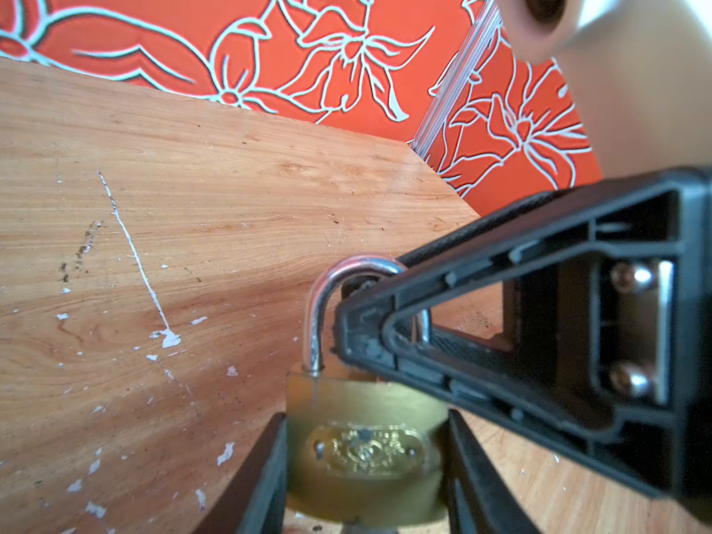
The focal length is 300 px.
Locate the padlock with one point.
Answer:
[362, 462]

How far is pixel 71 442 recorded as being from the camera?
0.149m

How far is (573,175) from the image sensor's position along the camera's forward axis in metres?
0.528

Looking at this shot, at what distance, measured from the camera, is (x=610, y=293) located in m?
0.069

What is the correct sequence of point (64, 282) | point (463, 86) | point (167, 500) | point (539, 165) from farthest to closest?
1. point (463, 86)
2. point (539, 165)
3. point (64, 282)
4. point (167, 500)

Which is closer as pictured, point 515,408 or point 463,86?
point 515,408

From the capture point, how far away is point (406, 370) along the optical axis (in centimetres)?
8.2

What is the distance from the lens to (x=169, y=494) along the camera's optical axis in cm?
15.1

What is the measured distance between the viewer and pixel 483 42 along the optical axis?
616 millimetres

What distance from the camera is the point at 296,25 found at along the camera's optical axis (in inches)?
17.87

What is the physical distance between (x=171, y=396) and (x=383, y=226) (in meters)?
0.297

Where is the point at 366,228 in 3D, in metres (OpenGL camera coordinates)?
(0.014, 0.046, -0.383)

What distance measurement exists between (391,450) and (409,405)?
0.039 feet

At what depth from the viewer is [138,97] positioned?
0.370m

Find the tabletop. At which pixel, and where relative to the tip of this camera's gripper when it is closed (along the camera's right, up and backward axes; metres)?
(205,185), offset (-0.157, 0.127, -0.216)

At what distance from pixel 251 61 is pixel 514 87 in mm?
502

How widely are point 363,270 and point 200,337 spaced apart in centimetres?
16.5

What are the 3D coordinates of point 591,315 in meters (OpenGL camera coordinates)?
(0.056, -0.011, -0.070)

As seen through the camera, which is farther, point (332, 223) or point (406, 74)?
point (406, 74)
